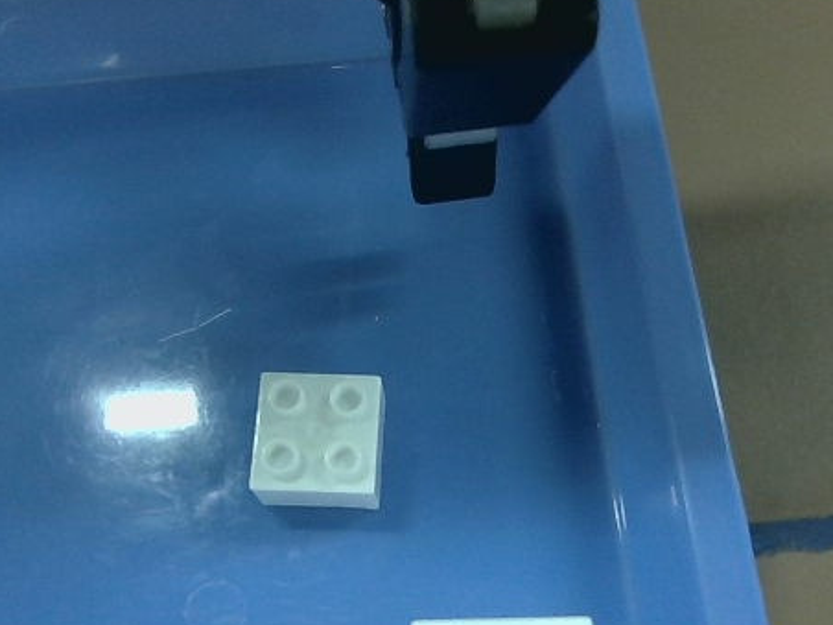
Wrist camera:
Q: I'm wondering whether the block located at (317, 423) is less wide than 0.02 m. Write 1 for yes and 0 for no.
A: 0
